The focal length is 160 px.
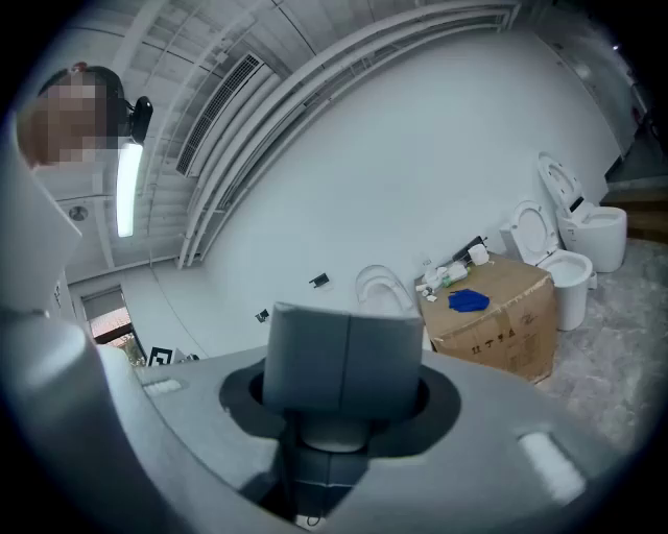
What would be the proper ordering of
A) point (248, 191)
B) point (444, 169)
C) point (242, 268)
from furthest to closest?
point (242, 268), point (248, 191), point (444, 169)

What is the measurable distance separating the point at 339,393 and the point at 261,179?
2.20m

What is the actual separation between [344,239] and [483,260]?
3.646ft

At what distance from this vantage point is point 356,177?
4.338ft

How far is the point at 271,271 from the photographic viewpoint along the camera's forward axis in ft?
6.16

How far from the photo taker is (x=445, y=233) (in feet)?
3.69

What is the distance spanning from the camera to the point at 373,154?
1.23 metres

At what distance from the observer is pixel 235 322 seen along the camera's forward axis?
246.2 cm

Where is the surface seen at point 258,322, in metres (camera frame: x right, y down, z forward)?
(-1.201, 0.898, 2.180)

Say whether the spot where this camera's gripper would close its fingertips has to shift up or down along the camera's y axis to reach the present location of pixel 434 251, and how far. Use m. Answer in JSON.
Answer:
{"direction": "up", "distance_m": 0.154}

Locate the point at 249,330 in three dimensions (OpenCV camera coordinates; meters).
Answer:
(-1.447, 1.101, 2.318)

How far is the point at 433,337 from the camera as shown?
0.55m

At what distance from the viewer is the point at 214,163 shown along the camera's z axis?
1.22 m

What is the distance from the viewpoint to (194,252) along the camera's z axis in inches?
84.78

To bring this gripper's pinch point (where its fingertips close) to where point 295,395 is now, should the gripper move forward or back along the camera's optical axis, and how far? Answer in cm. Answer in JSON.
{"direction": "back", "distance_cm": 5.2}

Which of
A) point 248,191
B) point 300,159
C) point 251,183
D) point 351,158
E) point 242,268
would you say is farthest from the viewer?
point 242,268

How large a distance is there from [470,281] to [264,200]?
2106 millimetres

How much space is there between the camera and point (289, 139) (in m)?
1.38

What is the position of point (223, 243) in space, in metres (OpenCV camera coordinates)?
(-1.805, -0.329, 2.193)

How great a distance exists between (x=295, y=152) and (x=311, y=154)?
0.21 m

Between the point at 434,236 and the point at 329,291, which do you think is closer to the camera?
the point at 434,236

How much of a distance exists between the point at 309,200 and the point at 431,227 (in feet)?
3.84

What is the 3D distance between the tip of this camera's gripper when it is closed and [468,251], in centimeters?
122.6

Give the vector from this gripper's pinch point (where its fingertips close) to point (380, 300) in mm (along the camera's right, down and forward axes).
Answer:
(338, 228, 1055)

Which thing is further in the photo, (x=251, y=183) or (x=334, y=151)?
(x=251, y=183)

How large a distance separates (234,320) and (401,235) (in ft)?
9.73

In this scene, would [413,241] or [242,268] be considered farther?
[242,268]
